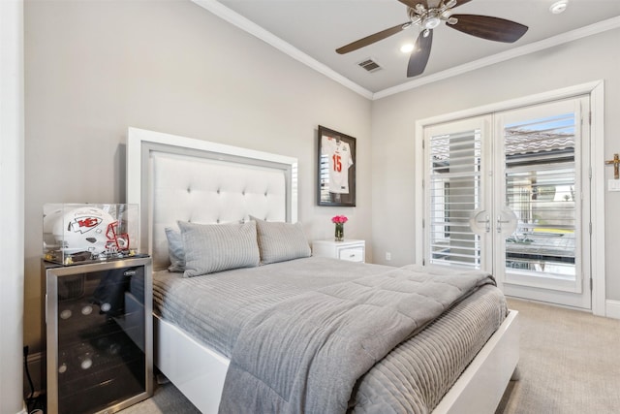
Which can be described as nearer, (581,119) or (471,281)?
(471,281)

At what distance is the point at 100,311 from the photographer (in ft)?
4.92

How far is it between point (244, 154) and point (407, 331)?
2.09m

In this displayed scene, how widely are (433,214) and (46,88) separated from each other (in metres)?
3.99

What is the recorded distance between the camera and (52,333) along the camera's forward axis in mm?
1301

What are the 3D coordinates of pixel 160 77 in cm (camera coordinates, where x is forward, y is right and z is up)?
(222, -115, 100)

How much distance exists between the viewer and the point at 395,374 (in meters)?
0.80

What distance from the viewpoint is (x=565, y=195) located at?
2967 mm

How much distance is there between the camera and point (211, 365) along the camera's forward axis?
1242mm

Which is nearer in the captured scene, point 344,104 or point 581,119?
point 581,119

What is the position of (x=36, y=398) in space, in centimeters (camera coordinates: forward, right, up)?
(151, -143, -101)

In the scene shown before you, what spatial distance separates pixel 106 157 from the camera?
1961 millimetres

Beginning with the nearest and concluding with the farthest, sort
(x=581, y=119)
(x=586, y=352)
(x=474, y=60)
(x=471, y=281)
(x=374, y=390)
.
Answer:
(x=374, y=390) < (x=471, y=281) < (x=586, y=352) < (x=581, y=119) < (x=474, y=60)

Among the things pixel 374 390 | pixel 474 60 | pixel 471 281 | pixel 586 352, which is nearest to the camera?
pixel 374 390

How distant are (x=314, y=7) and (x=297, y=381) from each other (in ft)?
9.48

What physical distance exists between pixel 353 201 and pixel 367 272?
2.16 meters

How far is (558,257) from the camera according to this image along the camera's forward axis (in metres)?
3.01

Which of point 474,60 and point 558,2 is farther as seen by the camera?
point 474,60

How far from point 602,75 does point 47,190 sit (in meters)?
4.70

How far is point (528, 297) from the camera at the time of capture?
3225 mm

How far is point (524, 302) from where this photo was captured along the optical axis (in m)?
3.21

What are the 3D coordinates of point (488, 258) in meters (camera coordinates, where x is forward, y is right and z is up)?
(3.43, 2.13, -0.61)

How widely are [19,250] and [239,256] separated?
1098 mm
